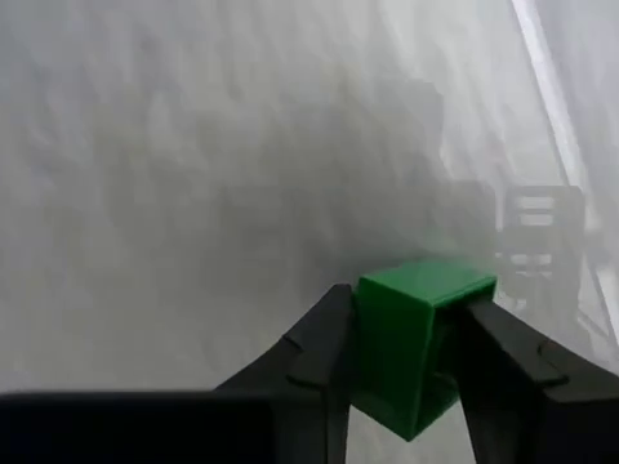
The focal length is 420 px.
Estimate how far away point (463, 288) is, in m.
0.10
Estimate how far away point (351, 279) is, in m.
0.12
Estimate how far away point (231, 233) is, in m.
0.12
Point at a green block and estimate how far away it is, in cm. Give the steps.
Pixel: (405, 393)
Opposite edges: (379, 422), (435, 260)
Span in the image = √((435 - 379)² + (422 - 260)²) = 171 px
True span ≈ 4.2 cm
Depth = focal length × true span / span in the image = 420 × 4.2 / 171 = 10.3 cm
